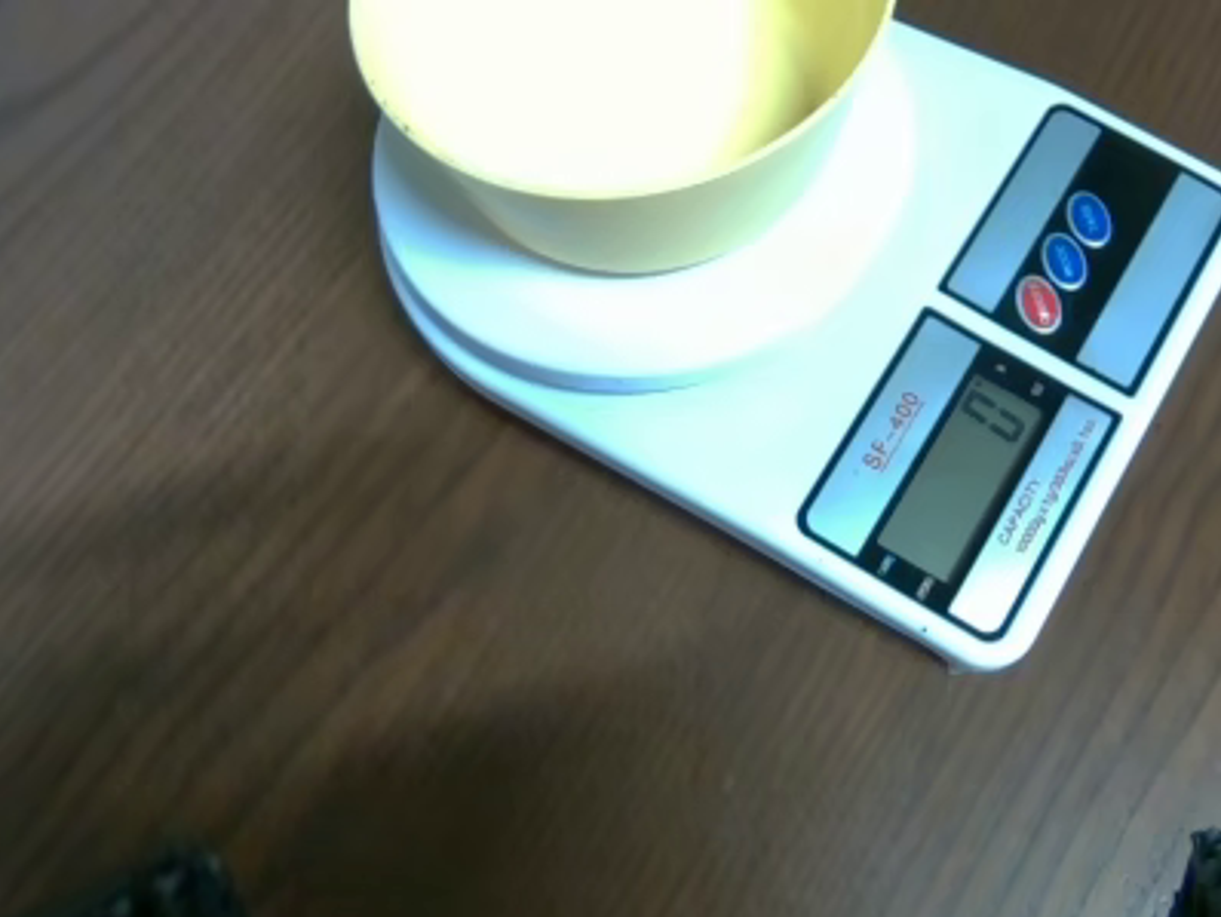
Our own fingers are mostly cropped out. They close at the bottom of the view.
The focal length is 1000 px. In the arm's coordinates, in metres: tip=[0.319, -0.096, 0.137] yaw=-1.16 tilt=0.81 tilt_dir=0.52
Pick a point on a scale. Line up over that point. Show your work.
Scale: pixel (878, 387)
Where the gripper would land: (774, 913)
Offset right in the image ≈ 0.028 m
Offset up in the image ≈ 0.122 m
Image right, in the arm's axes = (cos(yaw), sin(yaw)) = (cos(-1.16), sin(-1.16)) = (0.399, -0.917)
Image up, in the arm's axes = (-sin(yaw), cos(yaw)) = (0.917, 0.399)
Move = offset right × image right + offset up × image up = 0.028 × (0.399, -0.917) + 0.122 × (0.917, 0.399) = (0.123, 0.023) m
New position = tip + move = (0.319, -0.096) + (0.123, 0.023) = (0.442, -0.073) m
Distance to move = √(0.123² + 0.023²) = 0.125 m
Already lined up (within 0.02 m)? 0.125 ≥ 0.02, so no
